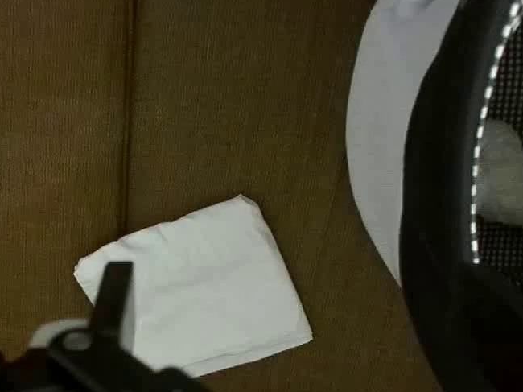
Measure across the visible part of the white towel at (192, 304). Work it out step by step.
Actual size ~ 19.5 cm
Opposite edges: (164, 222), (216, 370)
Apparent size = sqrt((216 - 164)**2 + (370 - 222)**2) = 157 px
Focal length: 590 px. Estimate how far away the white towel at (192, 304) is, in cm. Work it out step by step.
Distance = focal length * actual size / apparent size = 590 * 19.5 / 157 = 73.3 cm
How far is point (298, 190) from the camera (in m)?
0.674
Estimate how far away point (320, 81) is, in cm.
64.4
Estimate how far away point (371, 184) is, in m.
0.625
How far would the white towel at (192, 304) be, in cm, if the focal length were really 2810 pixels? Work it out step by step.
Distance = focal length * actual size / apparent size = 2810 * 19.5 / 157 = 349.0 cm
